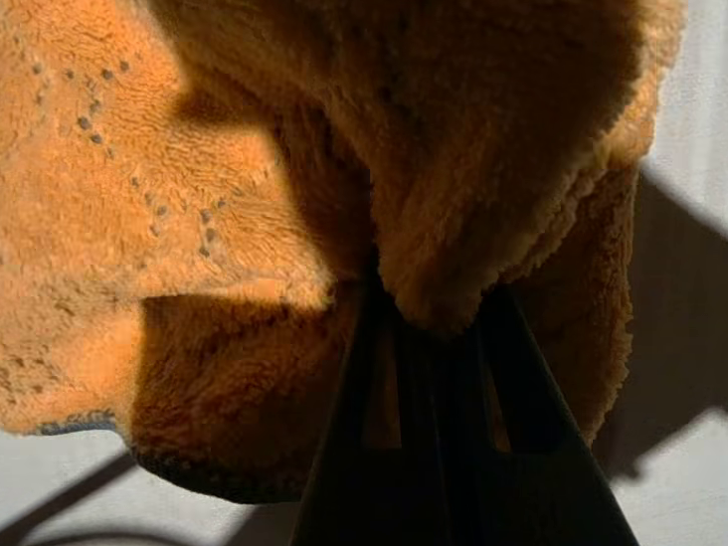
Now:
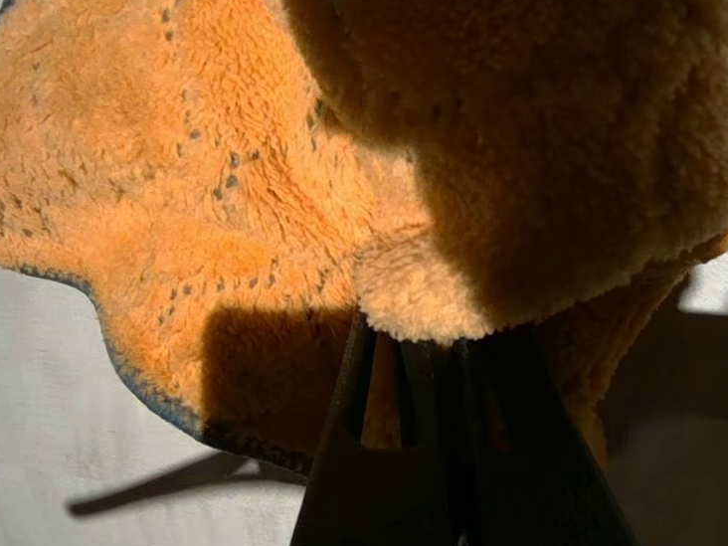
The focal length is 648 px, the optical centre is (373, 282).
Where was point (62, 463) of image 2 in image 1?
out of view
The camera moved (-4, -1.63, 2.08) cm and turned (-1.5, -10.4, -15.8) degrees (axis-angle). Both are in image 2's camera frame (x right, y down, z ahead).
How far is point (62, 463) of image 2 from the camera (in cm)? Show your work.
Same point in image 1: out of view, so can't triangulate
Estimated depth ≈ 18.3 cm
